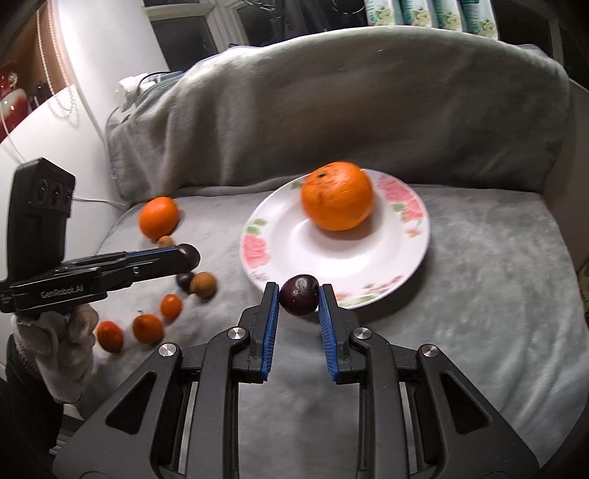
Tell me the distance between the camera and the point at (371,261). (Unit: centimeters) Format: JSON
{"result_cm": 19.4}
If you stretched a string from the point at (450,125) straight to the point at (451,296), how long would it be (centimeters)? Format: JSON
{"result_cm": 17.9}
Say which is more distant from the camera: the point at (242,372) or the point at (451,296). Format: JSON
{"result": "point at (451,296)"}
If I'm looking through this camera, how far away is the point at (450,125) (centimeters)? Format: JSON
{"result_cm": 18.7}
Checking: how far is the point at (394,261) from my camera right now (centimeters)? Format: JSON
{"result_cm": 17.3}
